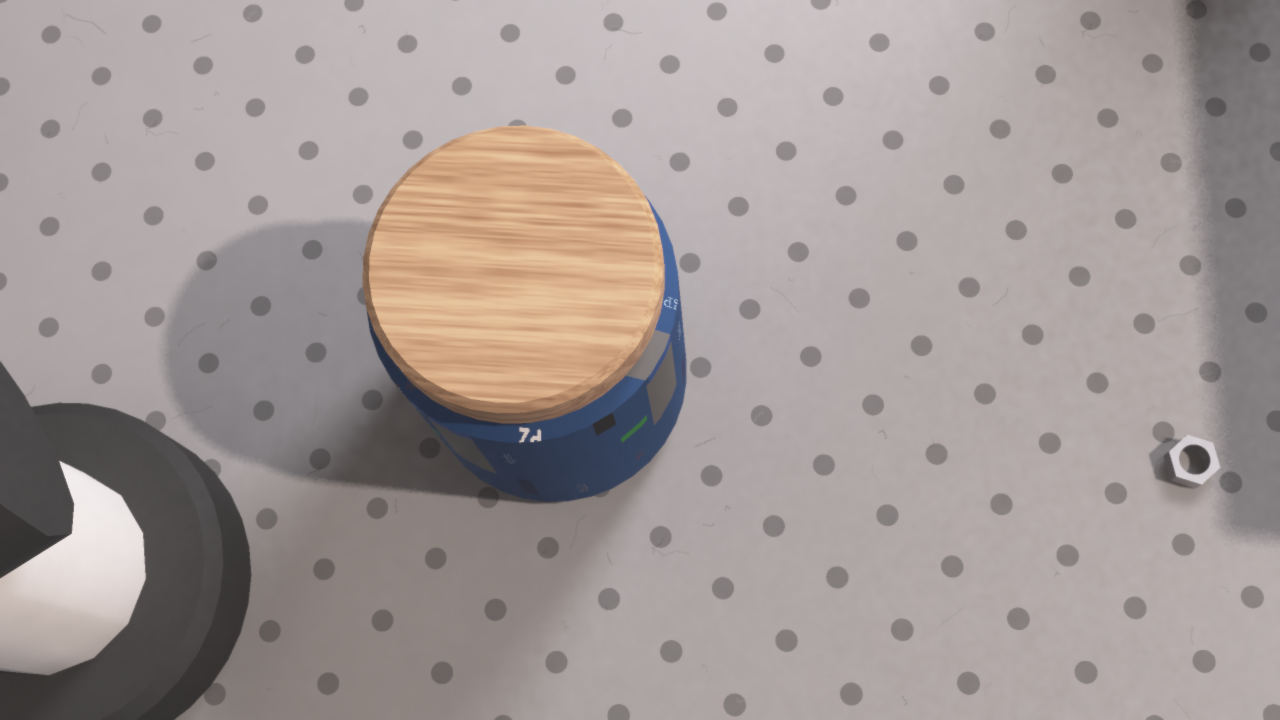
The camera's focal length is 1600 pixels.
Of the jar and the nut, which one is farther from the camera? the nut
In the real world, how wide is the jar? 7.5 cm
